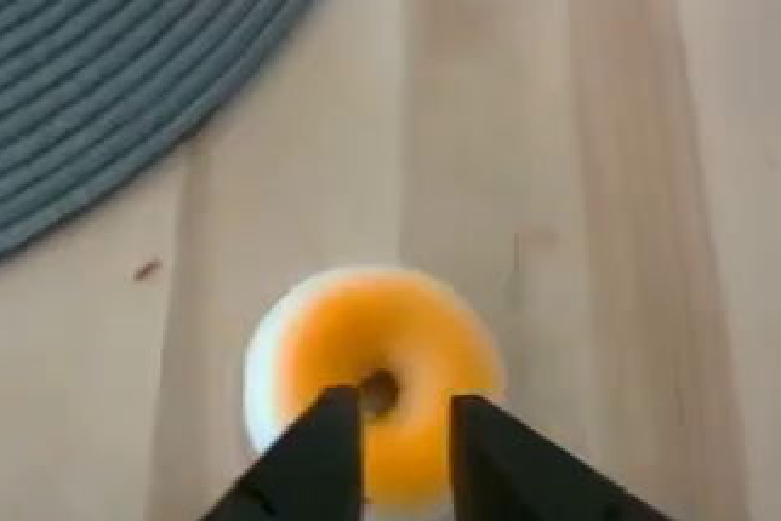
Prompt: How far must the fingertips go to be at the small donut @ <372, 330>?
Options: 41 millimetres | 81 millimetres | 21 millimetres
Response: 41 millimetres

